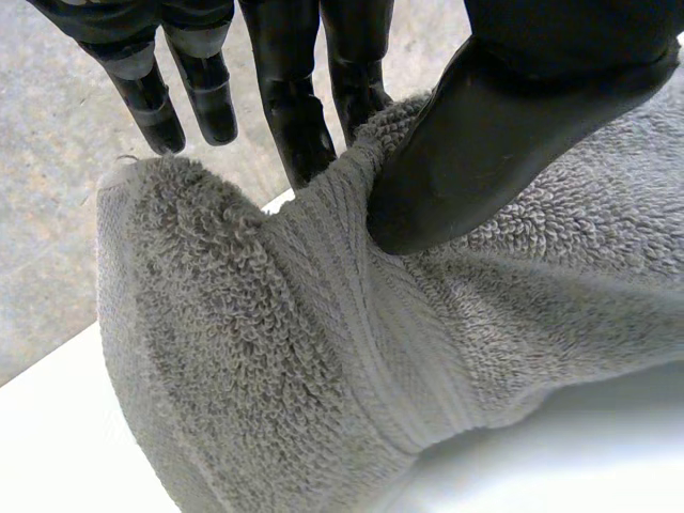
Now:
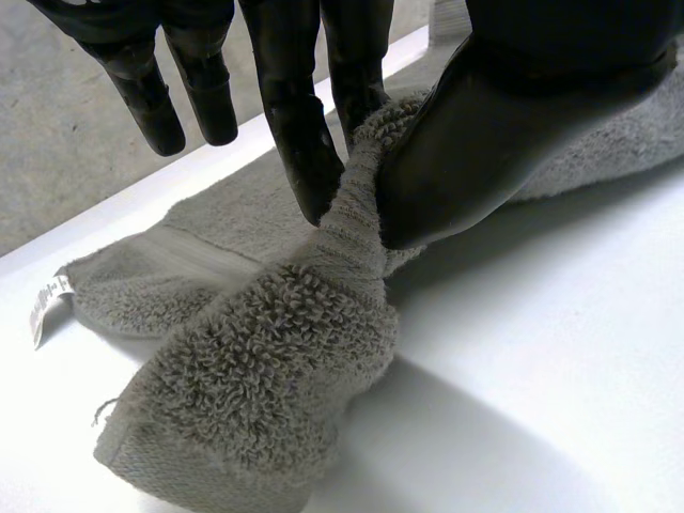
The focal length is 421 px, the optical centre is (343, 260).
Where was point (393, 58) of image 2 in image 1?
hidden
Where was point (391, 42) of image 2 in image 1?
hidden
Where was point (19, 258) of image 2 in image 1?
[89, 342]
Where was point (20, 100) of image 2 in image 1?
[88, 199]
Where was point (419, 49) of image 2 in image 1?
hidden
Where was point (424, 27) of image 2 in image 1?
hidden
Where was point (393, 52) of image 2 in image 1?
hidden
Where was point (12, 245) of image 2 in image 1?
[80, 327]
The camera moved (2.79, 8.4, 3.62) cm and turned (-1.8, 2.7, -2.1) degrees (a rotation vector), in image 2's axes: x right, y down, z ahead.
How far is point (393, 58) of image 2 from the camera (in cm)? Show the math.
In image 1: hidden, so can't triangulate
Depth by eye: about 74.1 cm
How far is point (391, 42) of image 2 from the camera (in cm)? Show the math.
In image 1: hidden, so can't triangulate
Depth by eye: about 84.3 cm
